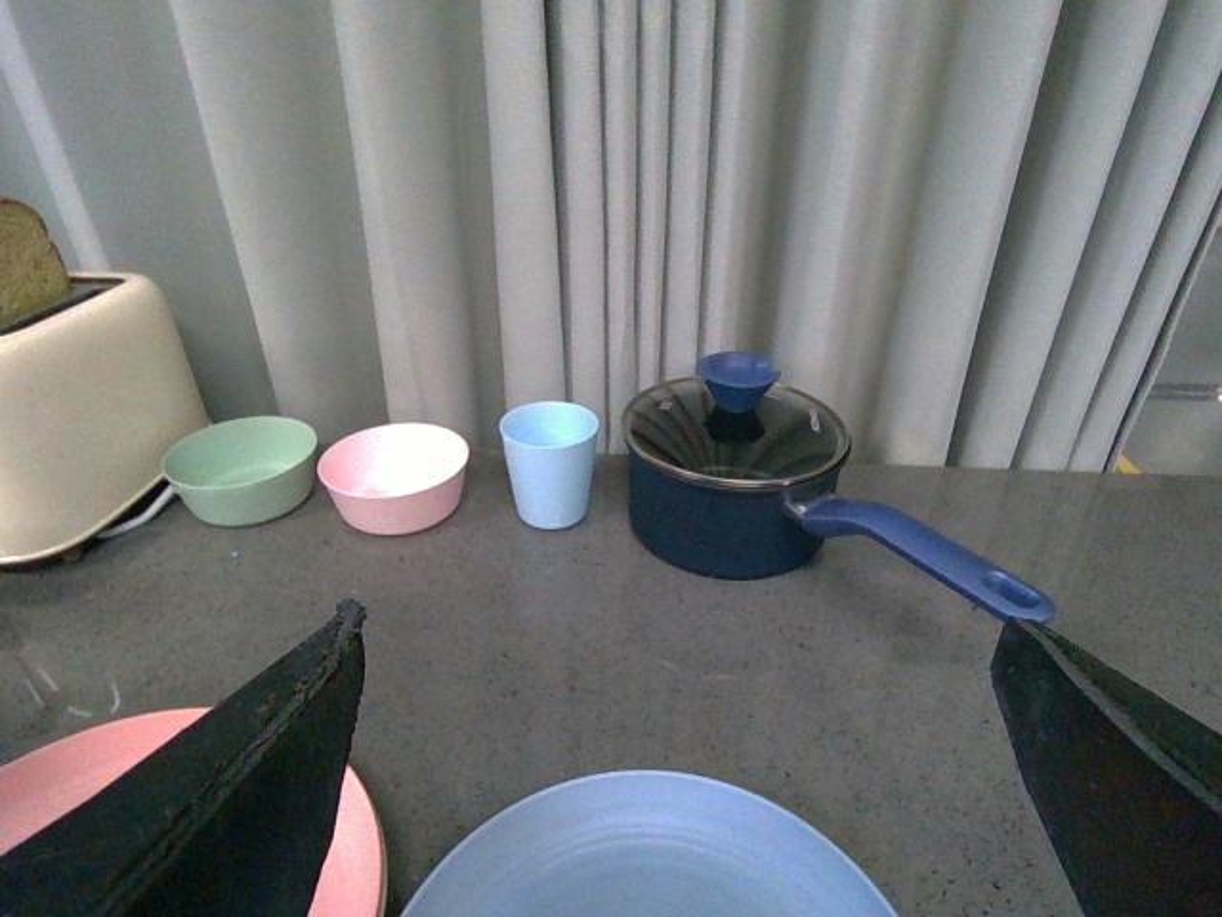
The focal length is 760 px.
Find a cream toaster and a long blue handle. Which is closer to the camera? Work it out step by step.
Cream toaster: at (79, 409), depth ≈ 55.2 cm
Long blue handle: at (925, 554), depth ≈ 43.8 cm
Depths: 43.8 < 55.2
Closer: long blue handle
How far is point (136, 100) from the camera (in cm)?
58.9
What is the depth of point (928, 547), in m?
0.44
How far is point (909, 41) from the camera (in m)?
0.54
